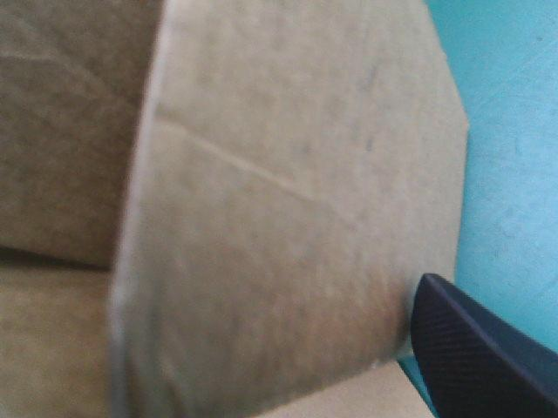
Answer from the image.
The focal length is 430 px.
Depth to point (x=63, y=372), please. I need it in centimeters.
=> 7.7 cm.
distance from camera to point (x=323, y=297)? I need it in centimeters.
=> 9.1 cm.
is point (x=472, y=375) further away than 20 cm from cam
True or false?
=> False.
